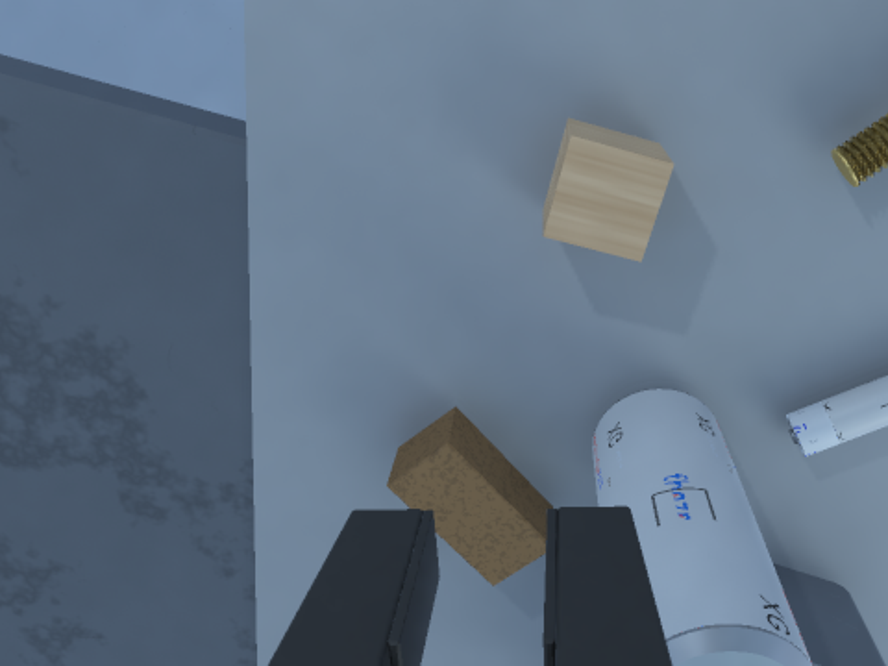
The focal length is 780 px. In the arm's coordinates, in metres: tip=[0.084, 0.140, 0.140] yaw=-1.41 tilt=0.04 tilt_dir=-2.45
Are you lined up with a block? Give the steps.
Block: pixel (605, 189)
Spot straight below the gripper: (525, 180)
Gap right in the picture ≈ 0.026 m
Gap up in the picture ≈ 0.004 m
Picture right, in the arm's axes = (cos(yaw), sin(yaw)) = (cos(-1.41), sin(-1.41)) = (0.160, -0.987)
Picture up, in the arm's axes = (-sin(yaw), cos(yaw)) = (0.987, 0.160)
Move = gap right * picture right + gap up * picture up = 0.026 * (0.160, -0.987) + 0.004 * (0.987, 0.160) = (0.008, -0.025) m
Target = tip + move = (0.084, 0.140) + (0.008, -0.025) = (0.092, 0.115) m
Length of the move = sqrt(0.008^2 + (-0.025)^2) = 0.026 m
Lined up (within 0.02 m)? 0.026 >= 0.02, so no
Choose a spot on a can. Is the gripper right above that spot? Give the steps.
Can: pixel (694, 533)
Spot straight below the gripper: (525, 180)
Gap right in the picture ≈ 0.049 m
Gap up in the picture ≈ -0.084 m
Picture right, in the arm's axes = (cos(yaw), sin(yaw)) = (cos(-1.41), sin(-1.41)) = (0.160, -0.987)
Picture up, in the arm's axes = (-sin(yaw), cos(yaw)) = (0.987, 0.160)
Move = gap right * picture right + gap up * picture up = 0.049 * (0.160, -0.987) + (-0.084) * (0.987, 0.160) = (-0.075, -0.062) m
Target = tip + move = (0.084, 0.140) + (-0.075, -0.062) = (0.009, 0.078) m
Length of the move = sqrt((-0.075)^2 + (-0.062)^2) = 0.097 m
Lined up (within 0.02 m)? 0.097 >= 0.02, so no
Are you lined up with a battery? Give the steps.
Battery: pixel (875, 404)
Spot straight below the gripper: (525, 180)
Gap right in the picture ≈ 0.133 m
Gap up in the picture ≈ -0.086 m
Picture right, in the arm's axes = (cos(yaw), sin(yaw)) = (cos(-1.41), sin(-1.41)) = (0.160, -0.987)
Picture up, in the arm's axes = (-sin(yaw), cos(yaw)) = (0.987, 0.160)
Move = gap right * picture right + gap up * picture up = 0.133 * (0.160, -0.987) + (-0.086) * (0.987, 0.160) = (-0.064, -0.145) m
Target = tip + move = (0.084, 0.140) + (-0.064, -0.145) = (0.020, -0.005) m
Length of the move = sqrt((-0.064)^2 + (-0.145)^2) = 0.158 m
Lined up (within 0.02 m)? 0.158 >= 0.02, so no
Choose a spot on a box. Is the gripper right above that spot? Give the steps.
Box: pixel (472, 496)
Spot straight below the gripper: (525, 180)
Gap right in the picture ≈ -0.024 m
Gap up in the picture ≈ -0.117 m
Picture right, in the arm's axes = (cos(yaw), sin(yaw)) = (cos(-1.41), sin(-1.41)) = (0.160, -0.987)
Picture up, in the arm's axes = (-sin(yaw), cos(yaw)) = (0.987, 0.160)
Move = gap right * picture right + gap up * picture up = -0.024 * (0.160, -0.987) + (-0.117) * (0.987, 0.160) = (-0.119, 0.005) m
Target = tip + move = (0.084, 0.140) + (-0.119, 0.005) = (-0.035, 0.145) m
Length of the move = sqrt((-0.119)^2 + 0.005^2) = 0.119 m
Lined up (within 0.02 m)? 0.119 >= 0.02, so no
